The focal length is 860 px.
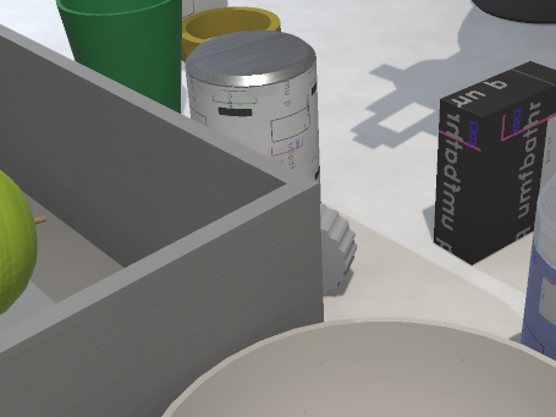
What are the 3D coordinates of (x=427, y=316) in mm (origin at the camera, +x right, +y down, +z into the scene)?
(77, 56, 453)

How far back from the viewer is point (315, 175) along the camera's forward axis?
20.02 inches

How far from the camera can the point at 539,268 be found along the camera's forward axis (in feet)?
1.09

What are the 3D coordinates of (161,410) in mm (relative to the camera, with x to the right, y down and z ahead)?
(-44, 76, 326)

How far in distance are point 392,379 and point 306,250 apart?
2.53 inches

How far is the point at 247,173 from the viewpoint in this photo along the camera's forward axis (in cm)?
35.8

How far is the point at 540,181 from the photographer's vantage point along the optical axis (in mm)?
493

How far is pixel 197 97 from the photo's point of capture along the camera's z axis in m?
0.47

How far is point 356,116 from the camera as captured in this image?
0.65m

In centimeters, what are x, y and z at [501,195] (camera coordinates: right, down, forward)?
(12.2, -0.7, 47.5)

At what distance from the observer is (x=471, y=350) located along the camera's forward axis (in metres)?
0.34

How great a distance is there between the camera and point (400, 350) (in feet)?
1.16

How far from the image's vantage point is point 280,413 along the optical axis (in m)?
0.35

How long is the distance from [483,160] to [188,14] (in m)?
0.42
